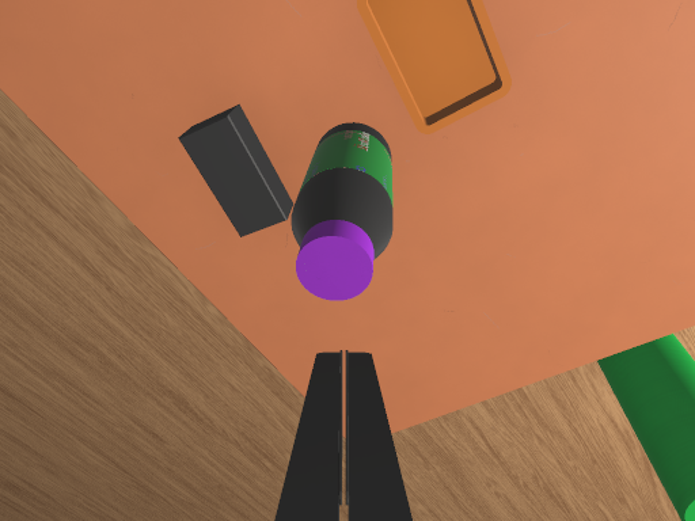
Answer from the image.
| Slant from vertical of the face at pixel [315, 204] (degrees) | 23 |
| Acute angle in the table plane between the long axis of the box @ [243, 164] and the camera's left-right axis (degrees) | 66 |
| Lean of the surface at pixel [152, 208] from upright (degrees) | 90 |
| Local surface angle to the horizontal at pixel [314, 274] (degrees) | 0 |
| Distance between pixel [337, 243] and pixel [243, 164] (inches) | 4.4 |
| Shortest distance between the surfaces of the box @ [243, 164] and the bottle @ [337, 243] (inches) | 0.9 |
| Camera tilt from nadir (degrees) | 33 |
